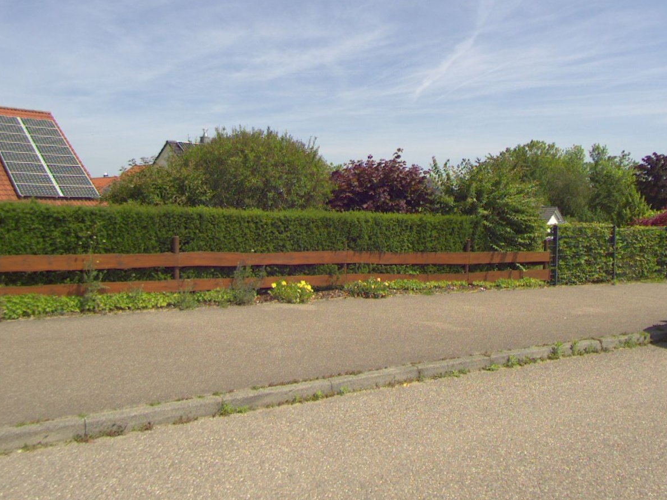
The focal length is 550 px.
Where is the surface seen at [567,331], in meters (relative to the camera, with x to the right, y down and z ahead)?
(2.95, 0.99, 7.20)

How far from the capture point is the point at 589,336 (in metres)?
7.07

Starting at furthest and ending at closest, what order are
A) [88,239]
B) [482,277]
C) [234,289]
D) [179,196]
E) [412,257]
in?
[482,277]
[412,257]
[179,196]
[234,289]
[88,239]

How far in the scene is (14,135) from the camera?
2218cm

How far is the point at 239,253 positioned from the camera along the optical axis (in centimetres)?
826

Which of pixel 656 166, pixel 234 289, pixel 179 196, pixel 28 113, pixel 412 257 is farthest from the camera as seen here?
pixel 656 166

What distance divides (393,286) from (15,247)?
5947 millimetres

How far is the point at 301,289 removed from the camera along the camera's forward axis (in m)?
8.54

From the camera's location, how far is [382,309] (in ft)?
25.6

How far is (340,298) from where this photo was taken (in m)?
8.55

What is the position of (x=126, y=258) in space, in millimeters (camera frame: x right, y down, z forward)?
(-2782, 112, 7287)

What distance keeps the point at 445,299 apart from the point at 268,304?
299cm

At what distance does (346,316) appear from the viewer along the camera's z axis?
733cm

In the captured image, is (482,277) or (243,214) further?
(482,277)

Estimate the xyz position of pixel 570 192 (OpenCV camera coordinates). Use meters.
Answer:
(32.18, -7.58, 76.70)

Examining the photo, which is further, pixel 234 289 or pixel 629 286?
pixel 629 286

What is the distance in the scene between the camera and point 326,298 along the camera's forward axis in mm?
8666

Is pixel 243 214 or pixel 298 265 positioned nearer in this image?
pixel 243 214

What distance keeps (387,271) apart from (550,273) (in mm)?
4673

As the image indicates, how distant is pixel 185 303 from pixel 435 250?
5135mm

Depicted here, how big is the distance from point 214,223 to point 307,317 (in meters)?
2.15

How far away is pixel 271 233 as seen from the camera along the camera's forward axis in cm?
866

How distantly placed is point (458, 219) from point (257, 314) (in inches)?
211
